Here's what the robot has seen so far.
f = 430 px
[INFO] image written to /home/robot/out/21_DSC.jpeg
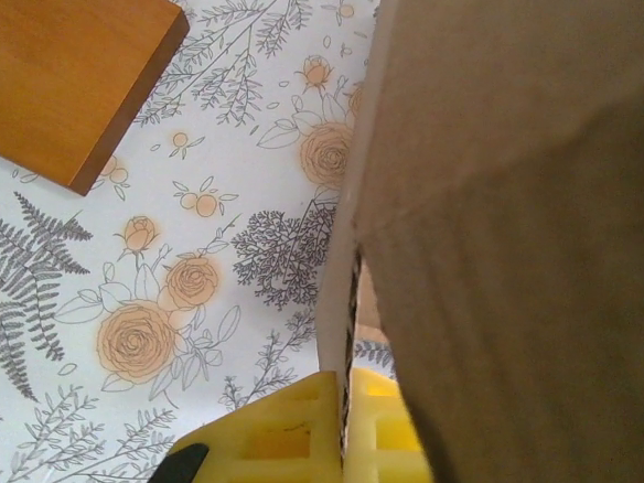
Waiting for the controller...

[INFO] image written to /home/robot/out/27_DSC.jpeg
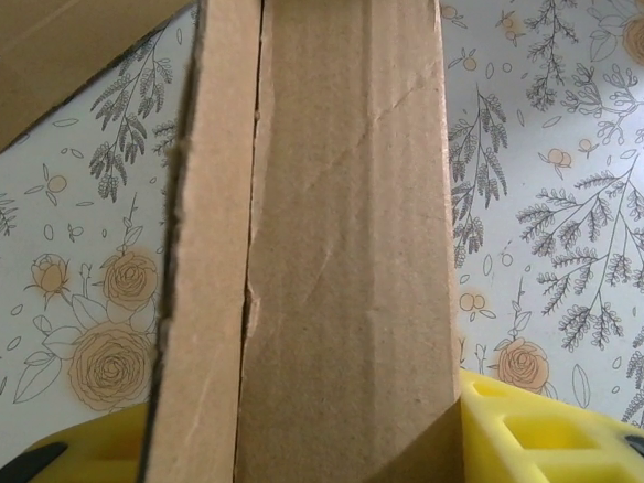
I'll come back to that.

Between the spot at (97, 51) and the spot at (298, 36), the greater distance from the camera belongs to the spot at (97, 51).
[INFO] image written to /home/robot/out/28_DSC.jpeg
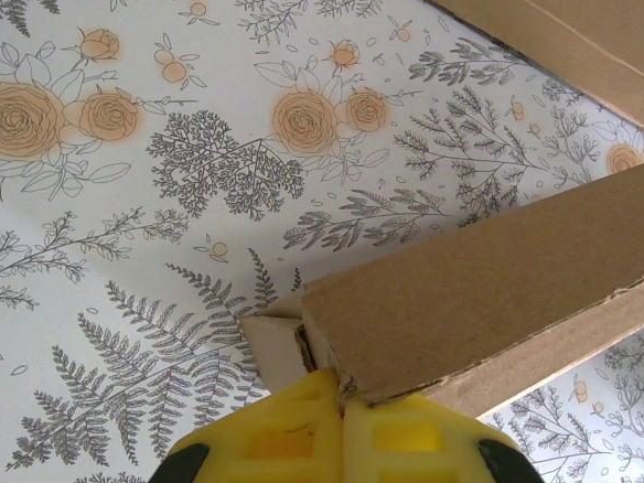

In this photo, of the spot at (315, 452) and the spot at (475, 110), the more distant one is the spot at (475, 110).
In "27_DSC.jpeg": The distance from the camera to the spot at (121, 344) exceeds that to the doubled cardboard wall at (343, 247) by 135 millimetres.
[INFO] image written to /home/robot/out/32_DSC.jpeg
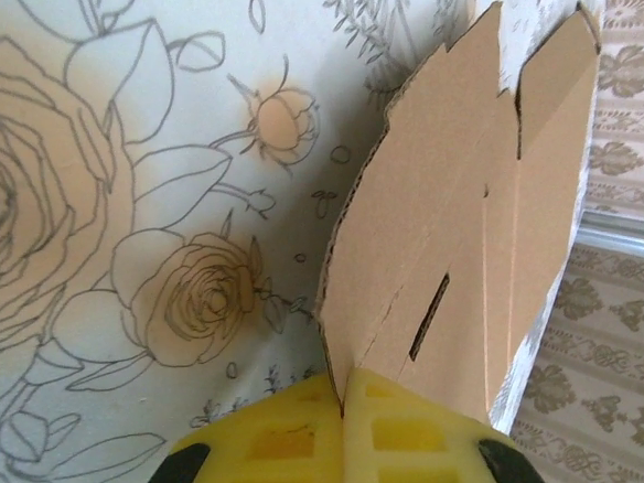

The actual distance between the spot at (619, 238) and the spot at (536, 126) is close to 487 millimetres.
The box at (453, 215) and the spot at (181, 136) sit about 113 millimetres from each other.
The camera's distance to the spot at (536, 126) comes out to 252 millimetres.
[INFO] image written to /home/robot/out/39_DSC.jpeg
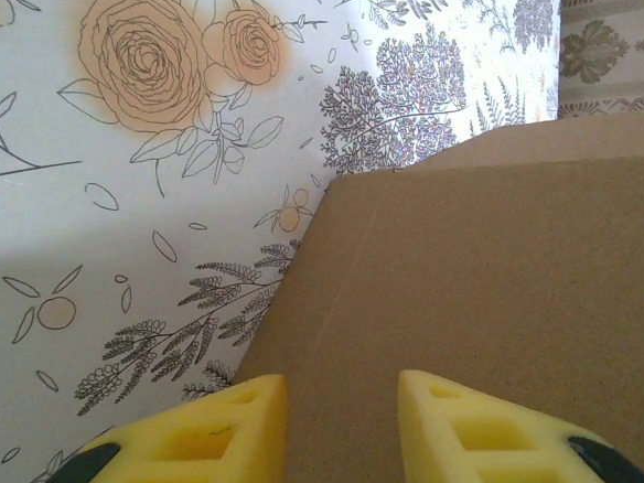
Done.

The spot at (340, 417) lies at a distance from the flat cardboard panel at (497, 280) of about 58 millimetres.
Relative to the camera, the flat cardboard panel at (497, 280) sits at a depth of 112 millimetres.
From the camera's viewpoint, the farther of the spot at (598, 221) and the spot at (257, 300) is the spot at (257, 300).
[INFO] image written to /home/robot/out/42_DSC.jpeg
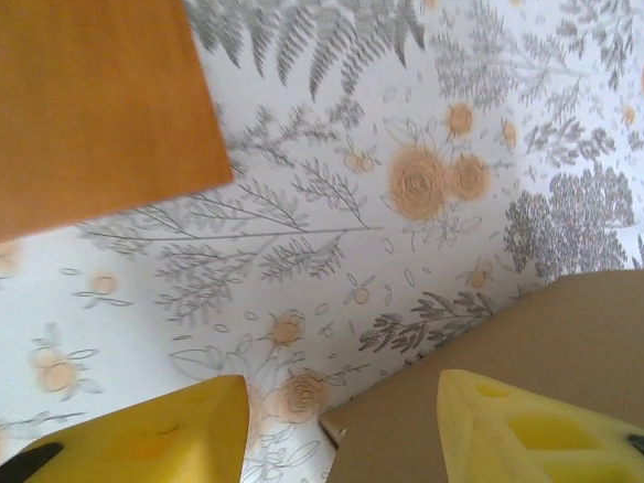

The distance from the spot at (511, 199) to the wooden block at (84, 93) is 263 millimetres.
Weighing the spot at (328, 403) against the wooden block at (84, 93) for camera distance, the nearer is the wooden block at (84, 93).
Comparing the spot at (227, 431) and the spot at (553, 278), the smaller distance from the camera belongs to the spot at (227, 431).
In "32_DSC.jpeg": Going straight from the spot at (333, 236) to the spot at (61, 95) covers 53 millimetres.
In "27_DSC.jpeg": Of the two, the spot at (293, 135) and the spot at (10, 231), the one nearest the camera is the spot at (293, 135).
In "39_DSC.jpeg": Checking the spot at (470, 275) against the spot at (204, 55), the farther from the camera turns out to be the spot at (204, 55).
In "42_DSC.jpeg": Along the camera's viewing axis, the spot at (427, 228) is 268 millimetres out.
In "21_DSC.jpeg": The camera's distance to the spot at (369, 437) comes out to 67 millimetres.
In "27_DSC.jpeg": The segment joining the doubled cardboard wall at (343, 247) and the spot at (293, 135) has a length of 23 millimetres.
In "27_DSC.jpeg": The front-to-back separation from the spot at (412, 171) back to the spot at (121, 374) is 129 millimetres.
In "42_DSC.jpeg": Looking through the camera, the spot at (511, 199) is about 298 millimetres away.
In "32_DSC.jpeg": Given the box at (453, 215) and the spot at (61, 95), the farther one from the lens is the box at (453, 215).
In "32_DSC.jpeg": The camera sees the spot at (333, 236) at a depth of 90 millimetres.
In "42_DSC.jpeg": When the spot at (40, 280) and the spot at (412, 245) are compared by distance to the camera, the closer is the spot at (40, 280).
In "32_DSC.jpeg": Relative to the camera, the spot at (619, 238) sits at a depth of 620 millimetres.
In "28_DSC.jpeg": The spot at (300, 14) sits 266 millimetres from the camera.
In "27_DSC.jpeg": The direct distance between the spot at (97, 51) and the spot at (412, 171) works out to 228 millimetres.
